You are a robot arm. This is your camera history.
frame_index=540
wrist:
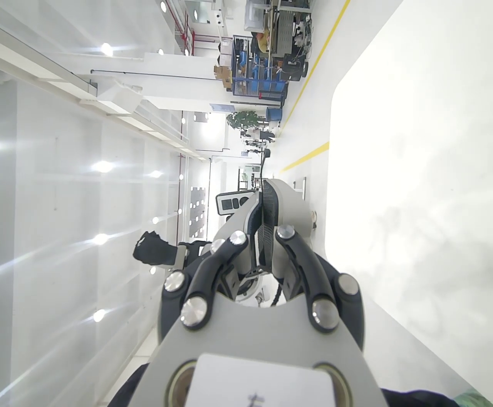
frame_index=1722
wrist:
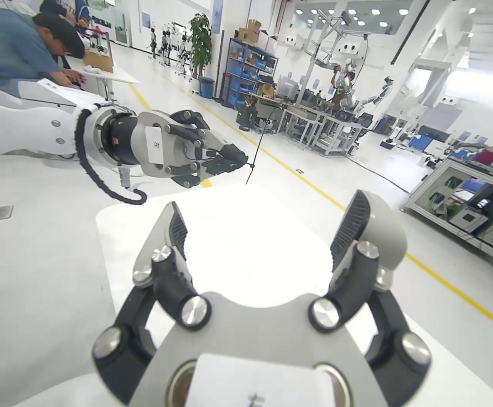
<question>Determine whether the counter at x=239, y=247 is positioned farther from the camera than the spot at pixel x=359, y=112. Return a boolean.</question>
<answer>False</answer>
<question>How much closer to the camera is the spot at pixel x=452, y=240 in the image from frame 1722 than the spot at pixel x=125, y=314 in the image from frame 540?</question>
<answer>2.59 meters.</answer>
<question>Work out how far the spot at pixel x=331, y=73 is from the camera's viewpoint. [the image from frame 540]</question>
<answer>2.19 meters.</answer>
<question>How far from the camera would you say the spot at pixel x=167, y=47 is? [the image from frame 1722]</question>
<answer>5.63 meters.</answer>
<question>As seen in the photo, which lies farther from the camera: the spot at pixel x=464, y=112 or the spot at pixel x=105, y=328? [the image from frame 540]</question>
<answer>The spot at pixel x=105, y=328.</answer>
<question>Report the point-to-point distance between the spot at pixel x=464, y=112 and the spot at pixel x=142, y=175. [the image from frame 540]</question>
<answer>6.93 meters.</answer>
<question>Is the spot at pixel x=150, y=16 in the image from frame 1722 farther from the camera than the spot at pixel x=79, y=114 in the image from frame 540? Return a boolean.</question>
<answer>True</answer>
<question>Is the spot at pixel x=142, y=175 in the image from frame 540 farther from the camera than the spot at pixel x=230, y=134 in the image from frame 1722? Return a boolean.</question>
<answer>True</answer>
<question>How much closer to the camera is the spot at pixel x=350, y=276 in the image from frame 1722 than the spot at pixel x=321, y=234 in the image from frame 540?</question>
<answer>2.18 meters.</answer>
